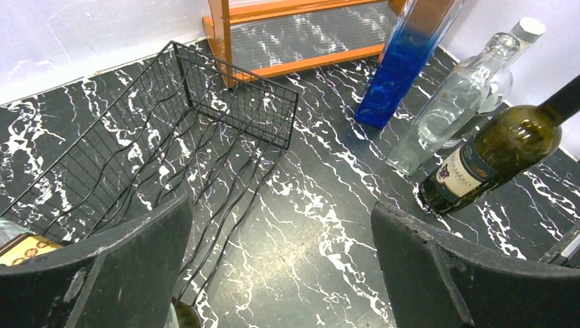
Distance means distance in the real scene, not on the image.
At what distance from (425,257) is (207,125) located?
1.610ft

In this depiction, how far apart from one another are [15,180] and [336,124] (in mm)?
531

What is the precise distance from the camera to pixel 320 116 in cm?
57.9

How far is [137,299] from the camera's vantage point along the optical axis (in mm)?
95

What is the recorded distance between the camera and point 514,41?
0.334m

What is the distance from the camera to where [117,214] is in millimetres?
441

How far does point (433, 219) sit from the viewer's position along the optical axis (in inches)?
19.74

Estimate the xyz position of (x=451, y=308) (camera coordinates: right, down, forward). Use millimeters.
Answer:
(42, 37, 78)

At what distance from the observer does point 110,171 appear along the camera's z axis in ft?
1.550

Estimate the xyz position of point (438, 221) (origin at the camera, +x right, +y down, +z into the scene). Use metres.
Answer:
(0.245, 0.095, 0.501)

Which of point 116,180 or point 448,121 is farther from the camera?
point 116,180

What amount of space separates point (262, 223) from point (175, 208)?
343 millimetres

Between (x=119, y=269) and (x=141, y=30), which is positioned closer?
(x=119, y=269)

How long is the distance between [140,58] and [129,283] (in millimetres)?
618

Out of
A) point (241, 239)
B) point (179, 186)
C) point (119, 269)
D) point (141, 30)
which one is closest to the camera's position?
point (119, 269)

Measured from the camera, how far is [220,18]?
1.501ft

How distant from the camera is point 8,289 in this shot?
0.050 metres

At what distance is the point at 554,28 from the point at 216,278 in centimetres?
74.7

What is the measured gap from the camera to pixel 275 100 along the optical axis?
1.899ft

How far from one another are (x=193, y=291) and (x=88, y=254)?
368 millimetres

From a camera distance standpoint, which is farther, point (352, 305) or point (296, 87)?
point (296, 87)

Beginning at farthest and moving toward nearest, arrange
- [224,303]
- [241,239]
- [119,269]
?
1. [241,239]
2. [224,303]
3. [119,269]

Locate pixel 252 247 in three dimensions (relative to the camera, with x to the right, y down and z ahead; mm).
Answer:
(-56, 123, 442)
